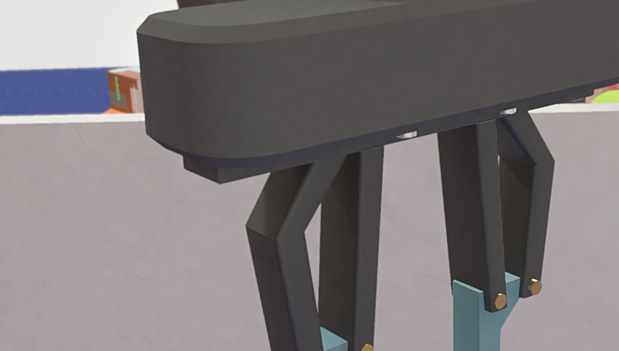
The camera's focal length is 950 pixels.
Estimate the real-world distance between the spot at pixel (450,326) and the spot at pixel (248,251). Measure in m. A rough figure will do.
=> It's about 0.14 metres.
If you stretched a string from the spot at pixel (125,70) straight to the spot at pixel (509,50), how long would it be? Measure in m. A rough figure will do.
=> approx 1.06 metres
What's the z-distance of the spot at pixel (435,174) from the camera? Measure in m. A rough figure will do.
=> 0.59 metres, roughly.
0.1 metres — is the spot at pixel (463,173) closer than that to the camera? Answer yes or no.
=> No.
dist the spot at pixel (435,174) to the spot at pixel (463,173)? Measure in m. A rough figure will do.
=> Approximately 0.33 metres.
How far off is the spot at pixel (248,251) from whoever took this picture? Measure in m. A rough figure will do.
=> 0.63 metres or so.
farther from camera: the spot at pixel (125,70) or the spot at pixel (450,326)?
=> My answer is the spot at pixel (125,70).
